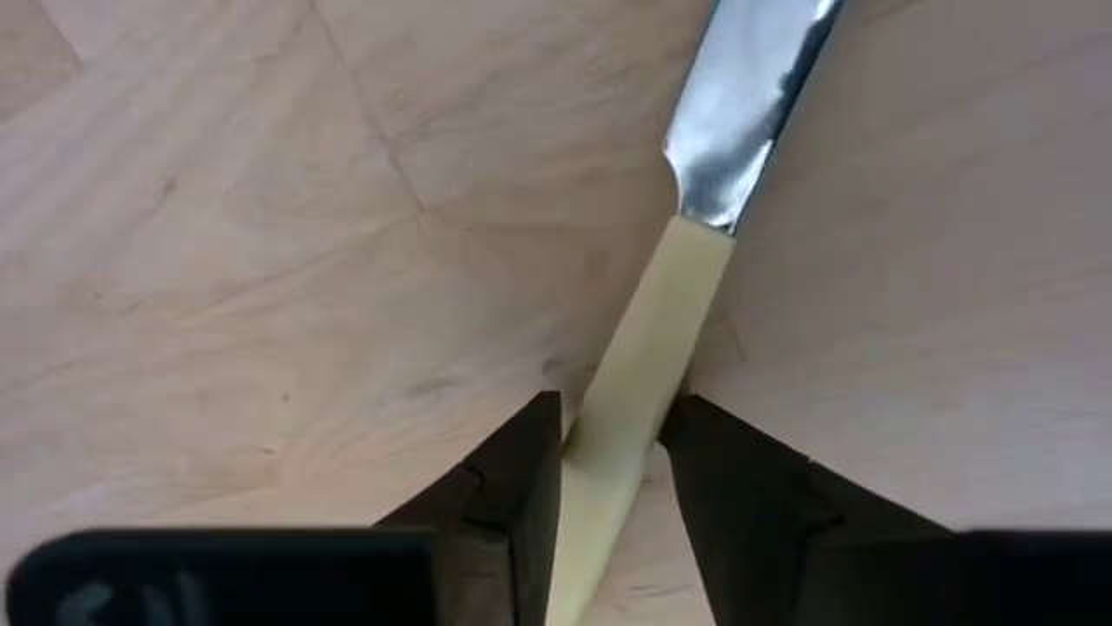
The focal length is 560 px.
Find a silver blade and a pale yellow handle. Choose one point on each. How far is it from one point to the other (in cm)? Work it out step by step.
Silver blade: pixel (767, 33), depth ≈ 7.9 cm
Pale yellow handle: pixel (635, 385), depth ≈ 9.8 cm
Gap in the image plane ≈ 5.5 cm
Depth gap = 9.8 - 7.9 = 1.9 cm
Distance = sqrt(gap in the image plane^2 + depth gap^2) = sqrt(5.5^2 + 1.9^2) = 5.8 cm
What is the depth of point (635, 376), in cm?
9.8
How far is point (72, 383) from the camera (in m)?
0.141
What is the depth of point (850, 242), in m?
0.093
